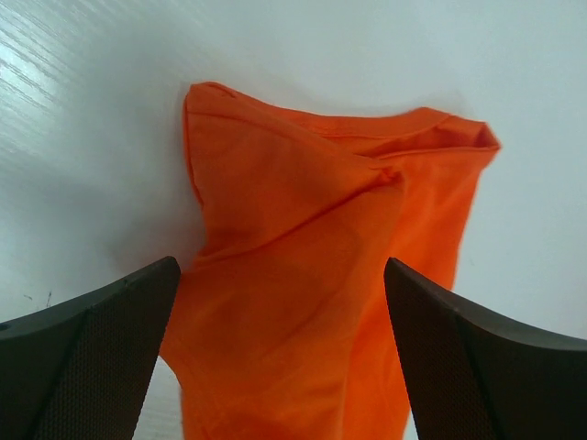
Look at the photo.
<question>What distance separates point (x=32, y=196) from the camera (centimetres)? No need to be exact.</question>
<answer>It's 15 cm away.</answer>
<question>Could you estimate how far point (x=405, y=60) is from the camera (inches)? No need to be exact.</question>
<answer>That's 8 in.</answer>
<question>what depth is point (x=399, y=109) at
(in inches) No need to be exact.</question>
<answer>Around 8 in.</answer>
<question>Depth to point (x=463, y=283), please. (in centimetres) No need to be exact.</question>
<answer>Point (x=463, y=283) sits about 30 cm away.</answer>
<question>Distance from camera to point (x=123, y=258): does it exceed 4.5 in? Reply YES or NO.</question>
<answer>YES.</answer>
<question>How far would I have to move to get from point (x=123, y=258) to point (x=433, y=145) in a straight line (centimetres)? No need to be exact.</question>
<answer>Just about 19 cm.</answer>
